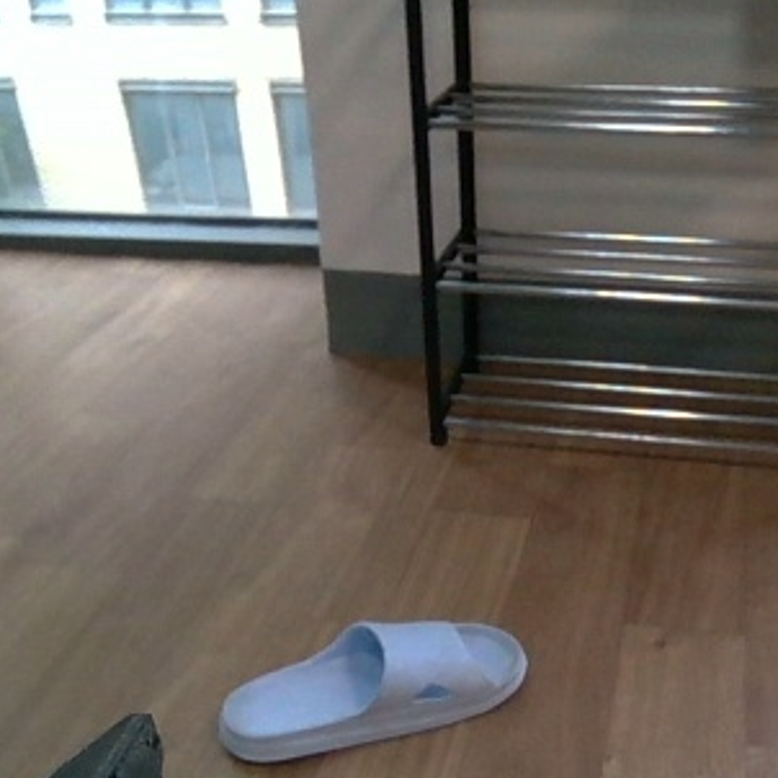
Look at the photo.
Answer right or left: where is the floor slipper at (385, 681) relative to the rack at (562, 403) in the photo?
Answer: left
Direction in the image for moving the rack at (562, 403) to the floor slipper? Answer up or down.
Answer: down
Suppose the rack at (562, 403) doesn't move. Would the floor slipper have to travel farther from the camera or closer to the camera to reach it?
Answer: farther
